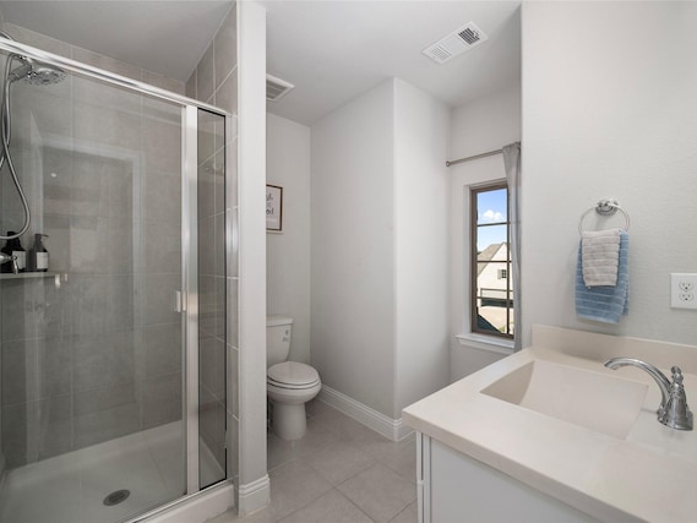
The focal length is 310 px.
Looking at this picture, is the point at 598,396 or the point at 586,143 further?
the point at 586,143

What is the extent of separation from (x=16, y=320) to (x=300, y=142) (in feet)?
7.64

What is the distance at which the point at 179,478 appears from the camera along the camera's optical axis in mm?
1516

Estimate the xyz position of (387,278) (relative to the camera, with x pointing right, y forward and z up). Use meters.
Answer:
(0.28, 2.26, -0.12)

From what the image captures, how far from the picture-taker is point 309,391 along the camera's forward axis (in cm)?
213

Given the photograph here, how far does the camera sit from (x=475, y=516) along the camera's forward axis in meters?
0.72

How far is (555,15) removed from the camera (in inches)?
55.6

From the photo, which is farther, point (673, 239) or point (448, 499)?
point (673, 239)

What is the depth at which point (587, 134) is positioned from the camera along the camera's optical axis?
4.32 feet

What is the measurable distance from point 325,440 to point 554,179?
6.84 feet

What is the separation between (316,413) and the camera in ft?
8.36

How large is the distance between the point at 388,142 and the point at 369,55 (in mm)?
547

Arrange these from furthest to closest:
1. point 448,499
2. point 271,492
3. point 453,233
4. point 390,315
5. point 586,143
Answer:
point 453,233
point 390,315
point 271,492
point 586,143
point 448,499

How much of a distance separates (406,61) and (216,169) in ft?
4.68

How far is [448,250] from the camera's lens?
2665 millimetres

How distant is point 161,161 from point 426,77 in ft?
6.05

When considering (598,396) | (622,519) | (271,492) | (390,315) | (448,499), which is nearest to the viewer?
(622,519)

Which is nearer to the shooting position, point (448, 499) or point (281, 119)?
point (448, 499)

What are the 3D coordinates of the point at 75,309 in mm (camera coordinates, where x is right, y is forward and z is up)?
(-1419, 1599, -248)

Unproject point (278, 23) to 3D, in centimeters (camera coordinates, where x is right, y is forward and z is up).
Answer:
(-39, 172, 131)

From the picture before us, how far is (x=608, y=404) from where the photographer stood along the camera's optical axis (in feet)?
3.49

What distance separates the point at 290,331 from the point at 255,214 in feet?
4.57

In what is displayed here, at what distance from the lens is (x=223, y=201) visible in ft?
5.32
